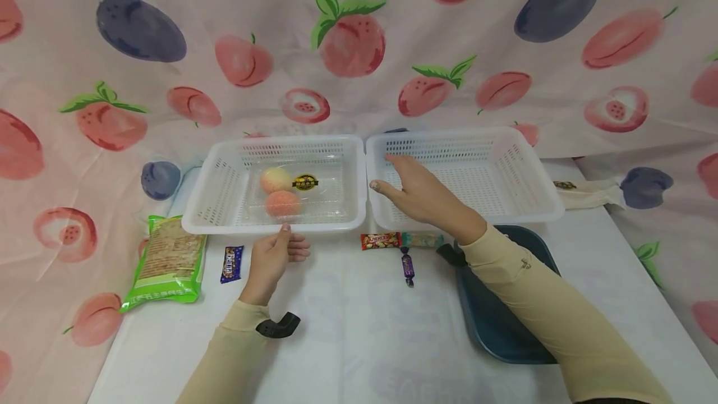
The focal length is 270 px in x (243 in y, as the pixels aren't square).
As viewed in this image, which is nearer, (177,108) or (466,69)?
(466,69)

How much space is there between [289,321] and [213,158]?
0.429 m

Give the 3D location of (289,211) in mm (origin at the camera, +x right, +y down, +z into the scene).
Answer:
(-141, 19, 556)

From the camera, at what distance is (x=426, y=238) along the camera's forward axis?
57.1 cm

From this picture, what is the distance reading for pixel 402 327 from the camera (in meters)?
0.475

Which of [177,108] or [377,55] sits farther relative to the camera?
[177,108]

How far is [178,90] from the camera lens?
1.659ft

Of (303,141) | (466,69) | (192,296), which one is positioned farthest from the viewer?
(303,141)

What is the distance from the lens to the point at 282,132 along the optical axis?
0.612m

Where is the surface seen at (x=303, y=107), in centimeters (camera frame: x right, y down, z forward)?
(-11.1, -21.7, 54.9)

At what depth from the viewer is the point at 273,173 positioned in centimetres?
57.8

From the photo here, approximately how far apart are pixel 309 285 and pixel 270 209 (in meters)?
0.189

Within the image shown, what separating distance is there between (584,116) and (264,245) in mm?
676

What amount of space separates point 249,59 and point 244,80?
0.161ft

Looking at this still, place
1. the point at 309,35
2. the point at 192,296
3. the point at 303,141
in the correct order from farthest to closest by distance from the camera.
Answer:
the point at 303,141, the point at 192,296, the point at 309,35

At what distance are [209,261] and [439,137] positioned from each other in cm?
59.2

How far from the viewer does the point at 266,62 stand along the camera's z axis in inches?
17.68

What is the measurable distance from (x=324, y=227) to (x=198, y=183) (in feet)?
0.966

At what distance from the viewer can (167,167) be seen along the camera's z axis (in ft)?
2.092

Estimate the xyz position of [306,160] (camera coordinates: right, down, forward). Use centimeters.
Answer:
(-12.5, -11.5, 66.0)

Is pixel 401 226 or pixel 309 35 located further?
pixel 401 226

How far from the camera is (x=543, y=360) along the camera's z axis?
1.249 ft

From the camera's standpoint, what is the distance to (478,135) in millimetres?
625
